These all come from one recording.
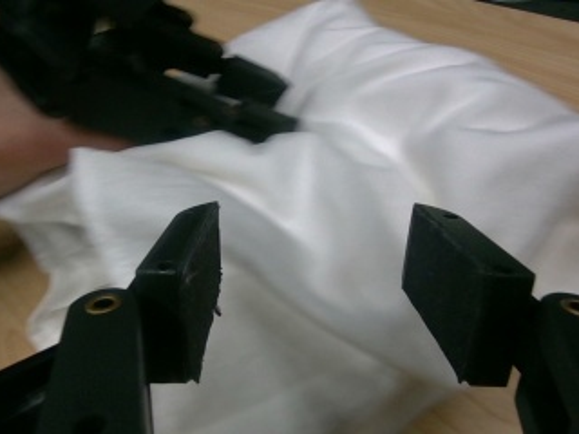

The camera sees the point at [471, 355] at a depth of 75 mm.
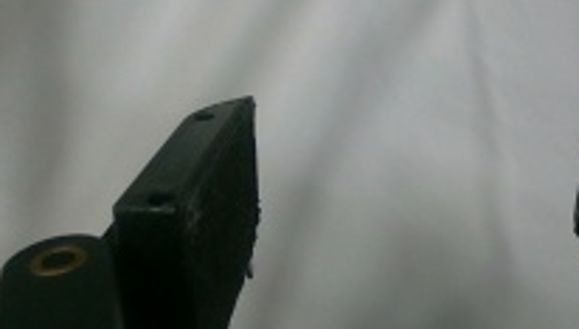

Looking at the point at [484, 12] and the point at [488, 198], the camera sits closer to the point at [488, 198].
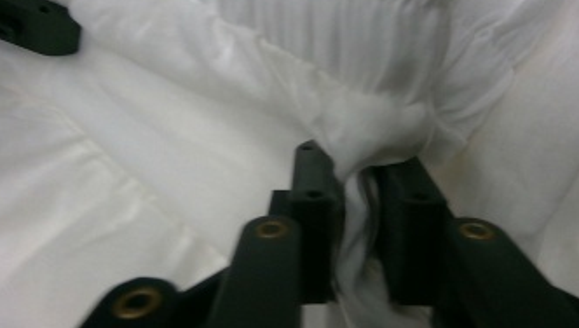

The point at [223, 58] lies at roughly 120 mm from the camera.
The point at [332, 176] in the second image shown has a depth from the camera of 180 mm.
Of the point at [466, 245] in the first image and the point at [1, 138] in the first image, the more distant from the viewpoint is the point at [1, 138] in the first image.
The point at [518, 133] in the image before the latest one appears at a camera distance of 186 mm.
